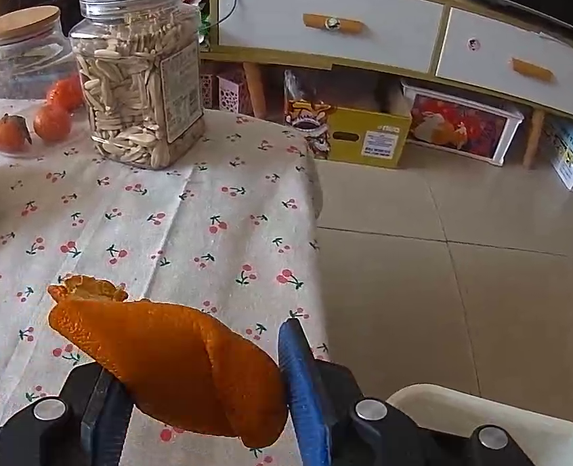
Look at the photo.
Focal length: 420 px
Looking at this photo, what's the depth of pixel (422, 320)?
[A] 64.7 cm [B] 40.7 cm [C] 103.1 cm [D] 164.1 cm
[A]

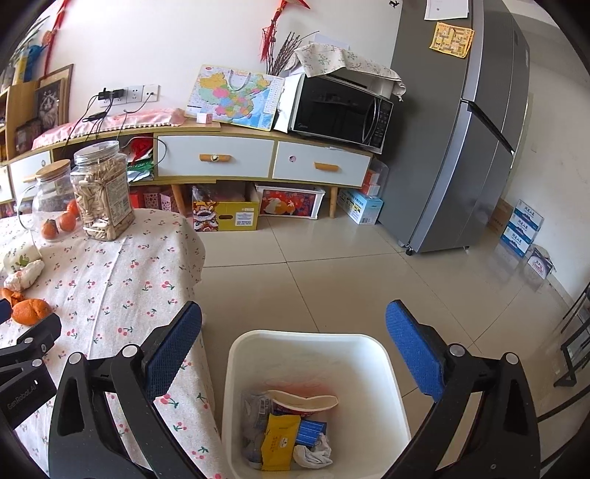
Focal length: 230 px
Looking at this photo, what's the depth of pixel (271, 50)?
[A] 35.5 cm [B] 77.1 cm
[B]

